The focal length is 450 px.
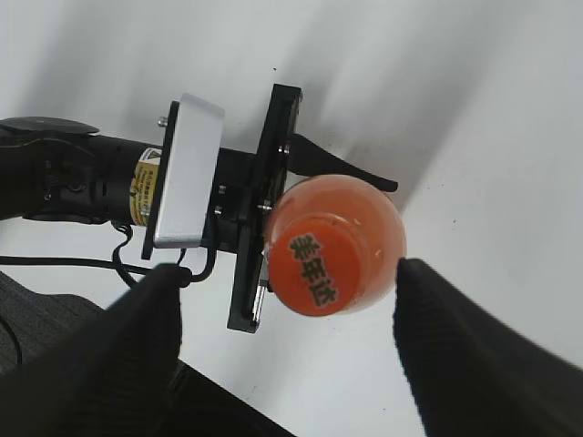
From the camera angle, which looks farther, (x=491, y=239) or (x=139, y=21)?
(x=139, y=21)

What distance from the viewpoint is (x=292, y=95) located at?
0.943ft

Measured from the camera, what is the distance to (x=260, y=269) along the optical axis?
0.940ft

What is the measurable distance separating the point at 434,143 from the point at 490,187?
0.052 meters

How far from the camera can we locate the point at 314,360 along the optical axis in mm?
374

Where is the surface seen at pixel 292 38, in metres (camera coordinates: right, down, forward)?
(-0.001, -0.133, 0.365)

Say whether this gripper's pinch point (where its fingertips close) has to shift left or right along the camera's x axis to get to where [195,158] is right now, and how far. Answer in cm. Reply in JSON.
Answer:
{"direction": "left", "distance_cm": 4.5}

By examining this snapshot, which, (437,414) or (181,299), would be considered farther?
(181,299)

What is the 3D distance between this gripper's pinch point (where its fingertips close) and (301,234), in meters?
0.020

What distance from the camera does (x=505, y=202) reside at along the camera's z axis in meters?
0.337

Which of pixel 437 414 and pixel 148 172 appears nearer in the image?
pixel 437 414

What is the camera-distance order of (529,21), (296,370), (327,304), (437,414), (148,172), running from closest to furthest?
(437,414)
(327,304)
(148,172)
(529,21)
(296,370)

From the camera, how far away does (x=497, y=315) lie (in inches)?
13.48

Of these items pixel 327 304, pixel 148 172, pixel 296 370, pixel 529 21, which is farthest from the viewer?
pixel 296 370

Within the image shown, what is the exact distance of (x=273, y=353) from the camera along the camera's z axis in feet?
1.253

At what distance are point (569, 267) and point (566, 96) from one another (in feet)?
0.408

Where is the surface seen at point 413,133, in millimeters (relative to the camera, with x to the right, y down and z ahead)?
(93, -53, 349)

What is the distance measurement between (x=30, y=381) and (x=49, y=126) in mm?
251

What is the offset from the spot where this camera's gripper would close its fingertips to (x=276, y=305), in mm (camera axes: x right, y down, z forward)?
(-14, 63, 259)

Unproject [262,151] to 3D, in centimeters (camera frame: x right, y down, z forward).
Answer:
(-1.9, -3.1, 27.6)

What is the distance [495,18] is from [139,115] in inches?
11.75

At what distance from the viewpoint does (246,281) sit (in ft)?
0.920

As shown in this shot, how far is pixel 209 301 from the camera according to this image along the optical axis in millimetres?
392

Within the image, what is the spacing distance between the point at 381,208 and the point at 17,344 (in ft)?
5.112

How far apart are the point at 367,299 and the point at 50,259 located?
0.297 metres

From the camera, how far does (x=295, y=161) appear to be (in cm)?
27.6

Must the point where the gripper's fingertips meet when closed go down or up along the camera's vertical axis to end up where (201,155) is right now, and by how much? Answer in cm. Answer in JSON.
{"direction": "up", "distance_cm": 4.7}
